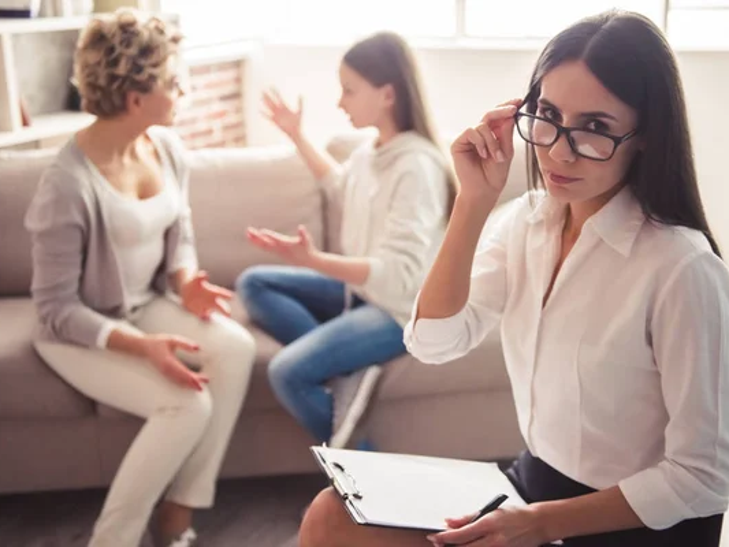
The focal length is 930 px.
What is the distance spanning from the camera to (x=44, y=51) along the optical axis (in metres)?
3.42

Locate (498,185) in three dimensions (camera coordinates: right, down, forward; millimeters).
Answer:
(195, -129, 1351)

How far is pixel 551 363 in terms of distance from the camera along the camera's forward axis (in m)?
1.30

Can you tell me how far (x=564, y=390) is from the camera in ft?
4.18

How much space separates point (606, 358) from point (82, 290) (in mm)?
1339

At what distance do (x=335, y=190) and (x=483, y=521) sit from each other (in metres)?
1.59

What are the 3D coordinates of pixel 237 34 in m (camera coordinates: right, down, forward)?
(-0.62, -1.17, 4.55)

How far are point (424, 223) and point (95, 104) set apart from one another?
0.81 meters

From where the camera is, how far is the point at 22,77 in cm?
335

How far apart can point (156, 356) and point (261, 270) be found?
20.9 inches

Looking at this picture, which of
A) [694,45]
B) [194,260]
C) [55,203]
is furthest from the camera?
[694,45]

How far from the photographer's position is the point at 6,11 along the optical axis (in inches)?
119

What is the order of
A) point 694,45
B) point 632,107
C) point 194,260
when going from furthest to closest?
point 694,45 > point 194,260 > point 632,107

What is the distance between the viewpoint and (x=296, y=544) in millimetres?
2212

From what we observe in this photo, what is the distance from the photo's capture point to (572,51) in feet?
3.90

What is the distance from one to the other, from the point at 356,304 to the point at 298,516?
1.82 ft

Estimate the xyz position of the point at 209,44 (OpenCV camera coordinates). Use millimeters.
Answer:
(-715, -1060, 4296)

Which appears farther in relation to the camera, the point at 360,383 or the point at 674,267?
the point at 360,383

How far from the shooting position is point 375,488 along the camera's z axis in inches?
50.1

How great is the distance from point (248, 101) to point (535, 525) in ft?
12.5

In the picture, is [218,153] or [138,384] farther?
[218,153]

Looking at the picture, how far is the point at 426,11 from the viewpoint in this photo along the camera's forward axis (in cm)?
462
